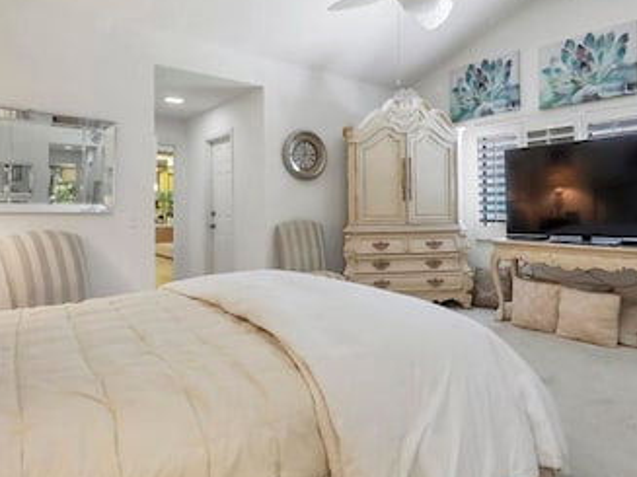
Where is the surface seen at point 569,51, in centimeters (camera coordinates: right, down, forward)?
(221, -164, 379)

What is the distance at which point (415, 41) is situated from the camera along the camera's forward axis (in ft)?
14.6

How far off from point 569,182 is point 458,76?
1.87 m

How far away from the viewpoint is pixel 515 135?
429 centimetres

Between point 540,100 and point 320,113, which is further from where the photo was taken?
point 320,113

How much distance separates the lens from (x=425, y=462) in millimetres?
1179

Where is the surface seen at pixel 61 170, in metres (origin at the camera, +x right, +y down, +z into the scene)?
(-1.69, -0.48, 3.40)

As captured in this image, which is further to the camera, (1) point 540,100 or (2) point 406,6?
(1) point 540,100

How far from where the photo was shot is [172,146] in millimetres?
6101

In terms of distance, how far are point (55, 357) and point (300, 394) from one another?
680mm

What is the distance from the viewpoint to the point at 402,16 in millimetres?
4058

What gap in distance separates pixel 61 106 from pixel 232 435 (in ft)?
10.1

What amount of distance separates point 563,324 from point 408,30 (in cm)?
290

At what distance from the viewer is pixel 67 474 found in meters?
0.90

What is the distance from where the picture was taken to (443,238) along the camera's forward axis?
441 cm

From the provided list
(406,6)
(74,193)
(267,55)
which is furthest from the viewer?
(267,55)

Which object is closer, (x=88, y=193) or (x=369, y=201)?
(x=88, y=193)

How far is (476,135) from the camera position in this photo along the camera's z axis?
465 centimetres

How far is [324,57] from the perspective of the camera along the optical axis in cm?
444

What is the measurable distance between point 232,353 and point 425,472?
561 millimetres

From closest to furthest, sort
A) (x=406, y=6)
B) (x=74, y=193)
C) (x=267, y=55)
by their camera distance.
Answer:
1. (x=406, y=6)
2. (x=74, y=193)
3. (x=267, y=55)

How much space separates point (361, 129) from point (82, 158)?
88.8 inches

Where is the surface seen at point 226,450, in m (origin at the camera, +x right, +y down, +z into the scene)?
(-0.17, 0.41, 1.00)
